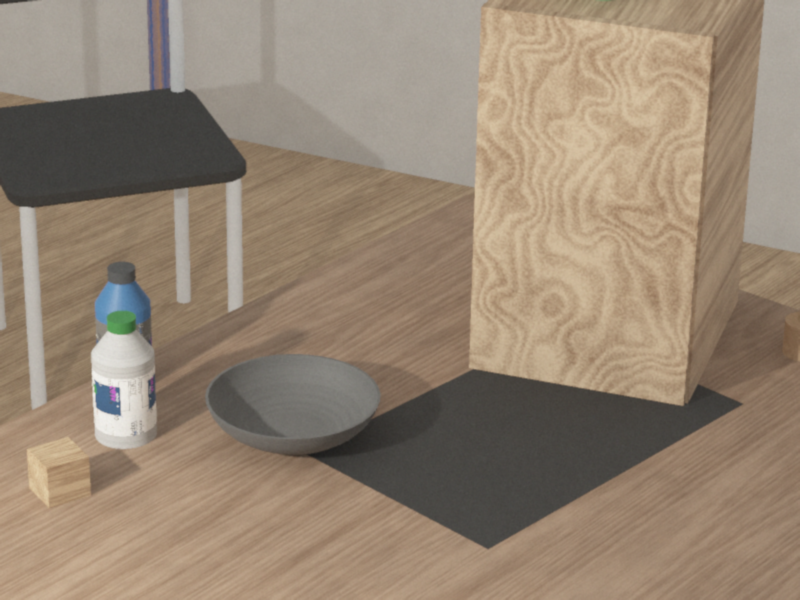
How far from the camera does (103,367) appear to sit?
2427mm

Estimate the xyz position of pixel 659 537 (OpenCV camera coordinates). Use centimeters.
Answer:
(25.5, 23.3, 232.8)

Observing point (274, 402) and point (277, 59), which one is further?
point (277, 59)

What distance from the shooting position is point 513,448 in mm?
2477

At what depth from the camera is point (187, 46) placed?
554.2 centimetres

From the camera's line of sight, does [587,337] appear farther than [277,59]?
No

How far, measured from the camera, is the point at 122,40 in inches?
221.02

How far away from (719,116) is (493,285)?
0.31 meters

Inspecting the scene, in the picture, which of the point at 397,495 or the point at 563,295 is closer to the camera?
the point at 397,495

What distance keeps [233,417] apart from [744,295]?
670 millimetres

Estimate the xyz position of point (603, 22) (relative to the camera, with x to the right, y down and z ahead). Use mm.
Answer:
(207, -282, 2408)

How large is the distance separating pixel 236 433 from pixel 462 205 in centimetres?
70.1

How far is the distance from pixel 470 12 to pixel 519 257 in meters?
2.69

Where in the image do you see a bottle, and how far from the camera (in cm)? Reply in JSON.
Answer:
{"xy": [124, 385], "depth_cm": 243.1}

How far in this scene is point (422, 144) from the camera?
17.637 feet

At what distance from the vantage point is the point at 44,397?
4372 mm

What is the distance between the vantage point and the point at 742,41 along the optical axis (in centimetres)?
252.8

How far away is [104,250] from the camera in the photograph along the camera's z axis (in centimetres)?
503.8
